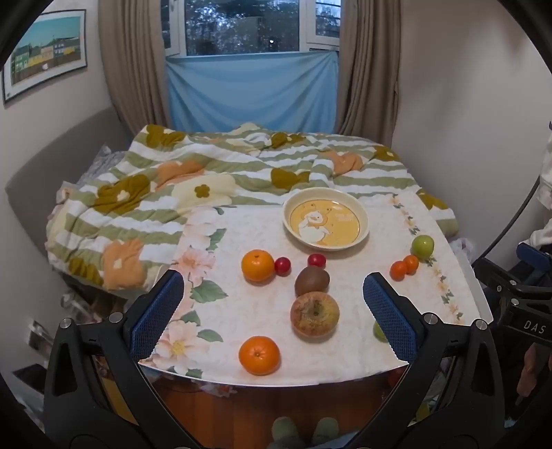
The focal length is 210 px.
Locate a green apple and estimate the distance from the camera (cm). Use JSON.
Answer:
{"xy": [422, 245], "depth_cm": 36.8}

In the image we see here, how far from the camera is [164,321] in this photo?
0.08m

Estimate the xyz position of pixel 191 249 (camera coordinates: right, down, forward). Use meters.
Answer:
(-0.176, 0.081, 0.422)

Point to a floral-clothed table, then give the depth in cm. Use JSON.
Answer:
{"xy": [241, 227], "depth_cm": 47.4}

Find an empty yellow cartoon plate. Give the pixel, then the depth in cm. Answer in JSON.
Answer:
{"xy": [358, 214], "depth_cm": 47.7}

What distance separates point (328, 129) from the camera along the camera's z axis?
162.0cm

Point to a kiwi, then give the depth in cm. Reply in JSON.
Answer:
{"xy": [312, 280], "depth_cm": 32.9}

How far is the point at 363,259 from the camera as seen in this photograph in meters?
0.40

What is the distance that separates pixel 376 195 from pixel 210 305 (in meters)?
0.77

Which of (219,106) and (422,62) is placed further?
(219,106)

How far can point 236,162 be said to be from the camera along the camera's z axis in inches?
40.38

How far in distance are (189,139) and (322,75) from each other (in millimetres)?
1072

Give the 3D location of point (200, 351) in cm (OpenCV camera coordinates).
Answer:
(-11.6, 21.9, 26.3)

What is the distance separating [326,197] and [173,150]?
0.87 m

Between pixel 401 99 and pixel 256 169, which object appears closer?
pixel 256 169

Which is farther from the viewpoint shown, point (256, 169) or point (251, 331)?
point (256, 169)

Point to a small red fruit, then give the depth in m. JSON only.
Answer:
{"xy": [282, 266], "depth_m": 0.369}

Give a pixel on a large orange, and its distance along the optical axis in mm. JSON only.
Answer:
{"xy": [259, 355], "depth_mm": 231}

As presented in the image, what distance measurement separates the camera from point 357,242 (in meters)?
0.39

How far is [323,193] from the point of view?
0.53 meters

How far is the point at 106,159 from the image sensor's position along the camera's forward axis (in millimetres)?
1019

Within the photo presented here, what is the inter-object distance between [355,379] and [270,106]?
5.405 feet

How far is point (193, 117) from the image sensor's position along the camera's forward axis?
1489 millimetres
